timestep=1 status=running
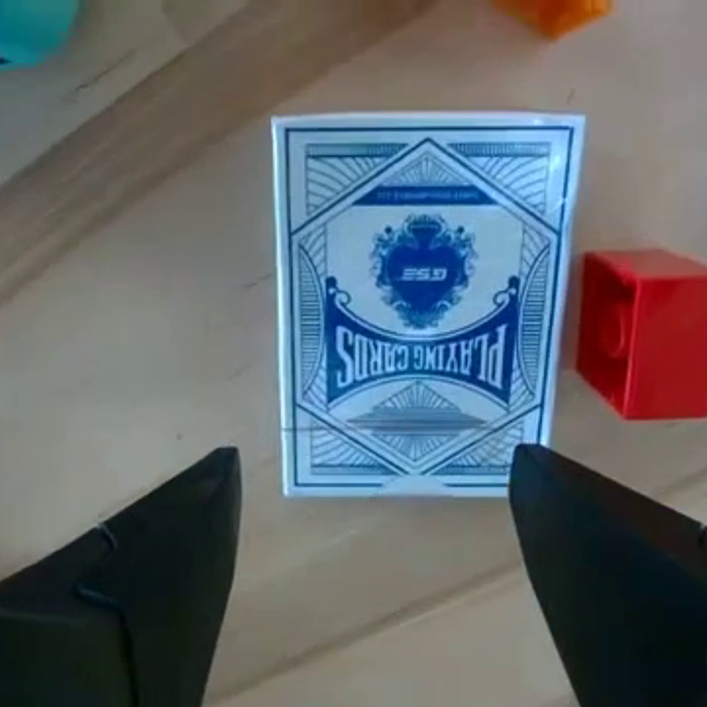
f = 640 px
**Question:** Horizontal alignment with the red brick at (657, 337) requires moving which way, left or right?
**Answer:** Right

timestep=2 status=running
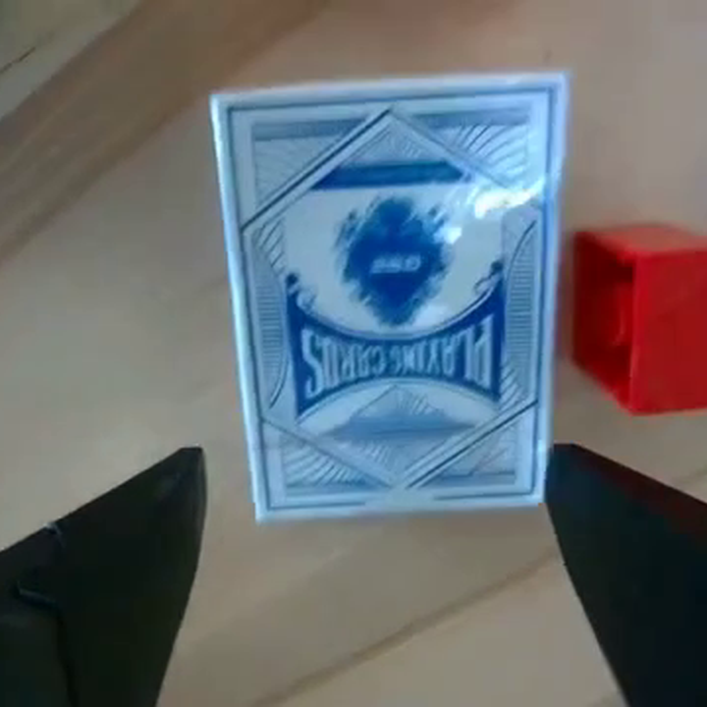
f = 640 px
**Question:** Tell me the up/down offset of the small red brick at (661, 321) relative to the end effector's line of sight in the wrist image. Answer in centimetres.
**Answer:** 2.2 centimetres up

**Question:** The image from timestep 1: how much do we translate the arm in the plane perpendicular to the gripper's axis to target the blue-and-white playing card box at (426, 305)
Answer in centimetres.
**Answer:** 1.3 centimetres to the right, 1.8 centimetres up

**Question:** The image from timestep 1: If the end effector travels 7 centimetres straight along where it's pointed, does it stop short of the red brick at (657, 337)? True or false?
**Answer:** False

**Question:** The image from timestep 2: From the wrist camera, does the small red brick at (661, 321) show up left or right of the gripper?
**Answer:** Right

